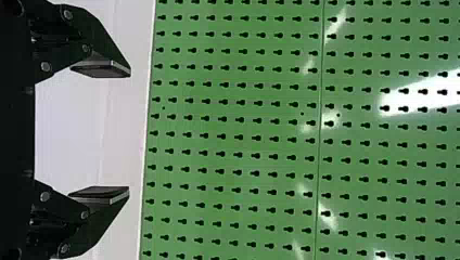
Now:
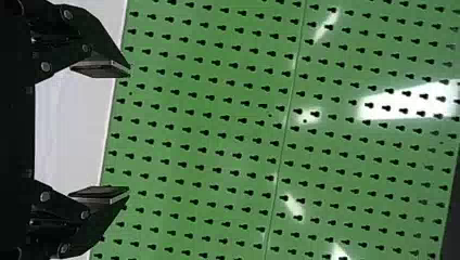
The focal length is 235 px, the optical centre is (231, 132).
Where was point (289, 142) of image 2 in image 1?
[325, 138]
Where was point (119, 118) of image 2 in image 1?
[155, 133]
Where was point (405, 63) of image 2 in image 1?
[435, 44]
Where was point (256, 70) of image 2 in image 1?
[282, 71]
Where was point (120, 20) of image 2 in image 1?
[149, 40]
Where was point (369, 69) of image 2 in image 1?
[398, 55]
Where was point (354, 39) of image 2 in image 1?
[377, 28]
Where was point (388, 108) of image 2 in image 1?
[426, 92]
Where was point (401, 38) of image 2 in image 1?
[427, 20]
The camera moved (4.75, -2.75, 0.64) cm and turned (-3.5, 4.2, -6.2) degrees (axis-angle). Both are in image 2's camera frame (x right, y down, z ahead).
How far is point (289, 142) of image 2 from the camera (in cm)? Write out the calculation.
Match in image 1: (325, 138)
Lens distortion: small
With the camera's turn undone = (325, 138) rotated by (3.5, -4.2, 6.2) degrees = (305, 133)
Parallax in x = 305 - 289 = 16 px
Pixels from centre = 305 - 231 = 74 px
Depth = (focal length * move right - pixels from centre * move ahead) / parallax = (235 * 4.75 - 74 * 0.64) / 16 = (1116.25 - 47.36) / 16 = 1068.89 / 16 = 66.8 cm
